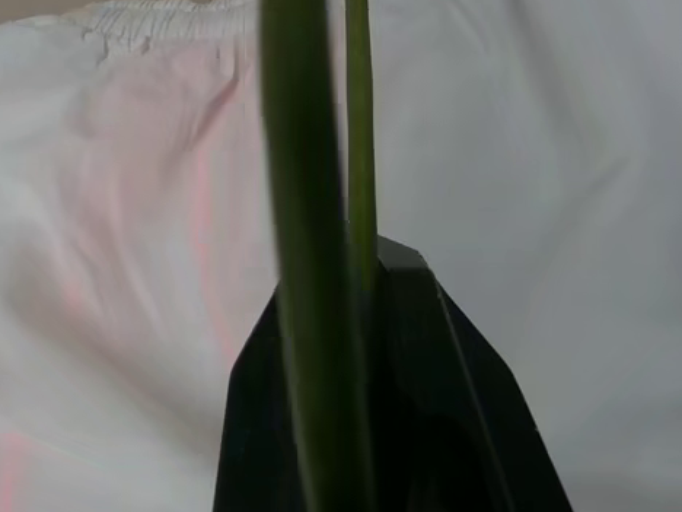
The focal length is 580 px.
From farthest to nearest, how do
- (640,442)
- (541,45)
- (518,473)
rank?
(541,45), (640,442), (518,473)

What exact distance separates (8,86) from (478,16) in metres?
0.17

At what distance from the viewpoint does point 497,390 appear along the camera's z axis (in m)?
0.07

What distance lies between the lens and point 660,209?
172 mm

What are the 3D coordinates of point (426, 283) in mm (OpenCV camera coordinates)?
(11, 4, 76)

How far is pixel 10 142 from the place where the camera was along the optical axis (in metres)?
0.21

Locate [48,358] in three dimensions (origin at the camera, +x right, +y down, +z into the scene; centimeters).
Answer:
(-10.1, 3.6, 19.2)

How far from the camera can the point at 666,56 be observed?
175 millimetres

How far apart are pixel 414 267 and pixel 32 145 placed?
18.7 cm

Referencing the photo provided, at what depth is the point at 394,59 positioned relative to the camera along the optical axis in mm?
201

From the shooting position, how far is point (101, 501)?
17.7cm

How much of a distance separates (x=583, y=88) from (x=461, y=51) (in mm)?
41

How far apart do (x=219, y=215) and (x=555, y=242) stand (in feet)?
0.35

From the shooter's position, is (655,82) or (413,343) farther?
(655,82)

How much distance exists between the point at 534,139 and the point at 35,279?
0.18 metres

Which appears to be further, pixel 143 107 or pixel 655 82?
pixel 143 107

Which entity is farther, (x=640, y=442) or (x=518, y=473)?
(x=640, y=442)

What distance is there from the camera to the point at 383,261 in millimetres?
80

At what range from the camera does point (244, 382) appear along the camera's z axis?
2.69 inches

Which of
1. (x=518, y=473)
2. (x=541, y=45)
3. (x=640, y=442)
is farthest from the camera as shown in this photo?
(x=541, y=45)

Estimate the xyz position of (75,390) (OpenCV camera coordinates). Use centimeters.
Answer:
(-9.0, 4.6, 18.8)

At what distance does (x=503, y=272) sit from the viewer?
0.18 meters

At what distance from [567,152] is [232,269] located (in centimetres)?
11.3
